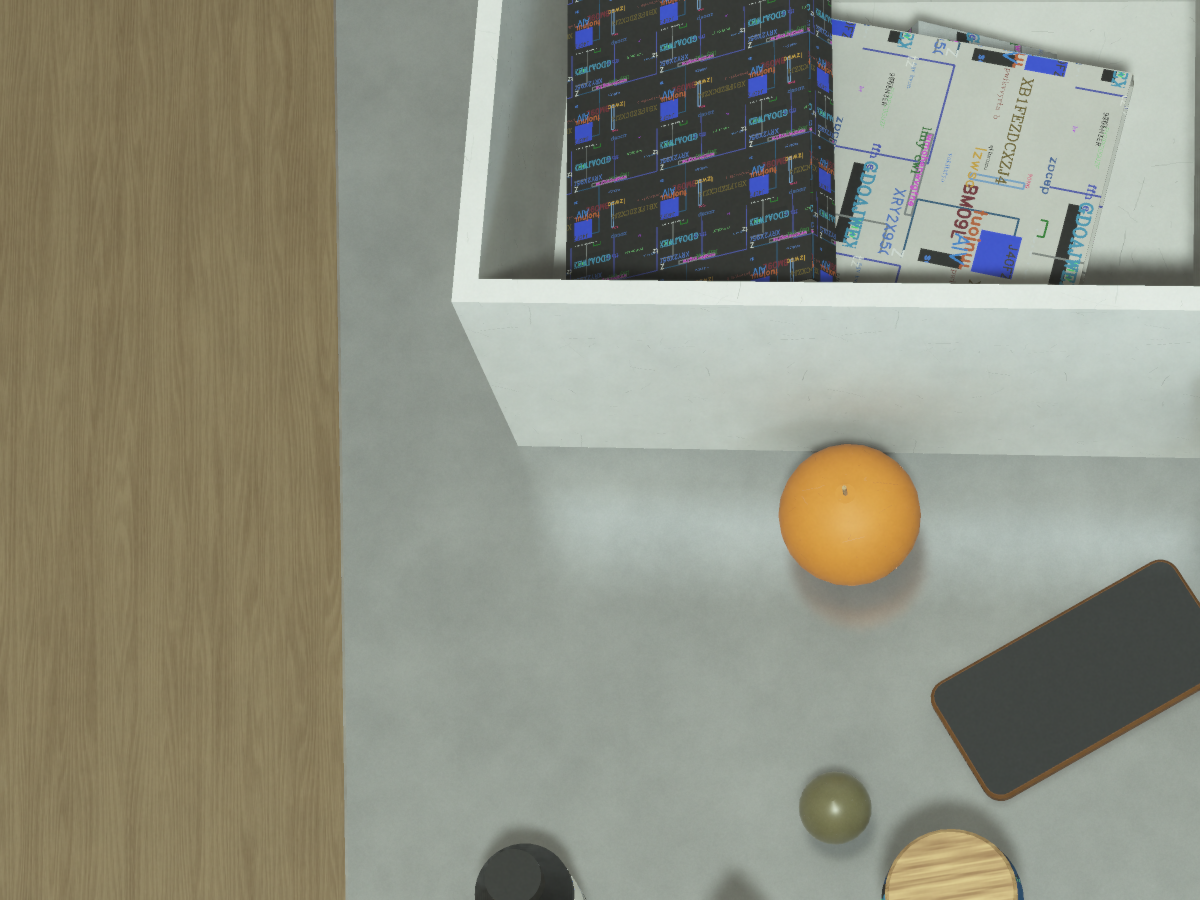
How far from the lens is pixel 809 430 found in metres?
1.877

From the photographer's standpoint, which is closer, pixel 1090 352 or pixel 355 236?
pixel 1090 352

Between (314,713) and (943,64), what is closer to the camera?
(943,64)

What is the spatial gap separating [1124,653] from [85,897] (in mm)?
1131

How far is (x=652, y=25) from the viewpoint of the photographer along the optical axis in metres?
1.857

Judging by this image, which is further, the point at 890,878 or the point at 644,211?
the point at 644,211

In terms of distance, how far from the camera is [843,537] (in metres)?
1.818

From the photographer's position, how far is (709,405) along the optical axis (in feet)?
6.069

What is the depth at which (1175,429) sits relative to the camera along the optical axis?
183.6 cm

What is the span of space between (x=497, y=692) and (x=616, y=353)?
22.5 cm

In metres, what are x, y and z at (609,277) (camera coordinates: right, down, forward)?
(0.005, -0.095, 1.831)

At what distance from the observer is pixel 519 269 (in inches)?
73.00

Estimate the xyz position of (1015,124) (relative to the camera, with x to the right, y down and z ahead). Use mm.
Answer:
(229, -179, 1828)

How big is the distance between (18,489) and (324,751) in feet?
1.186

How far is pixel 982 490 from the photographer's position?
1.887 m

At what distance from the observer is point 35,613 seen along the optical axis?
109.20 inches

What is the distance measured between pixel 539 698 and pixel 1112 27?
0.526m
